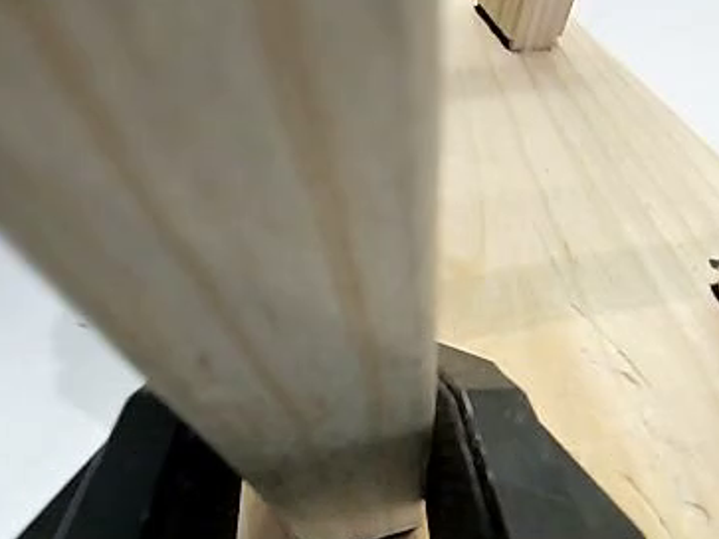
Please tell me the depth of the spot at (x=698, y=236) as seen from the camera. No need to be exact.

16cm

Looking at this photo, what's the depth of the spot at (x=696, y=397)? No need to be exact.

13cm

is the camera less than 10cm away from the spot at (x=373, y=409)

yep

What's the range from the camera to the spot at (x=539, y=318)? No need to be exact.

14cm

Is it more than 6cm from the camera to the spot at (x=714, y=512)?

yep

